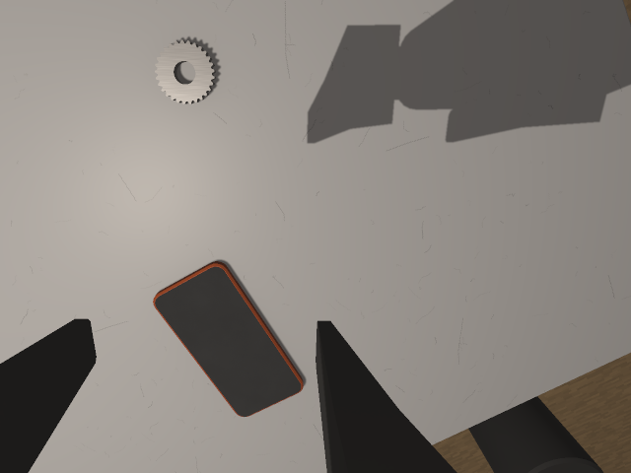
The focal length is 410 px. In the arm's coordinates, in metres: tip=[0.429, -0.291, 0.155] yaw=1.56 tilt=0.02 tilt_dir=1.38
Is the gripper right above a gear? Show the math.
Gear: pixel (171, 68)
Where the gripper would land: (244, 197)
Gap right in the picture ≈ -0.048 m
Gap up in the picture ≈ 0.092 m
Picture right, in the arm's axes = (cos(yaw), sin(yaw)) = (cos(1.56), sin(1.56)) = (0.011, 1.000)
Picture up, in the arm's axes = (-sin(yaw), cos(yaw)) = (-1.000, 0.011)
Move = gap right × picture right + gap up × picture up = -0.048 × (0.011, 1.000) + 0.092 × (-1.000, 0.011) = (-0.093, -0.047) m
New position = tip + move = (0.429, -0.291) + (-0.093, -0.047) = (0.336, -0.338) m
Distance to move = √((-0.093)² + (-0.047)²) = 0.104 m
Lined up (within 0.02 m)? 0.104 ≥ 0.02, so no
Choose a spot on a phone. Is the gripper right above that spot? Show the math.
Phone: pixel (229, 339)
Where the gripper would land: (244, 197)
Gap right in the picture ≈ -0.017 m
Gap up in the picture ≈ -0.123 m
Picture right, in the arm's axes = (cos(yaw), sin(yaw)) = (cos(1.56), sin(1.56)) = (0.011, 1.000)
Picture up, in the arm's axes = (-sin(yaw), cos(yaw)) = (-1.000, 0.011)
Move = gap right × picture right + gap up × picture up = -0.017 × (0.011, 1.000) + (-0.123) × (-1.000, 0.011) = (0.123, -0.018) m
New position = tip + move = (0.429, -0.291) + (0.123, -0.018) = (0.552, -0.309) m
Distance to move = √(0.123² + (-0.018)²) = 0.124 m
Lined up (within 0.02 m)? 0.124 ≥ 0.02, so no
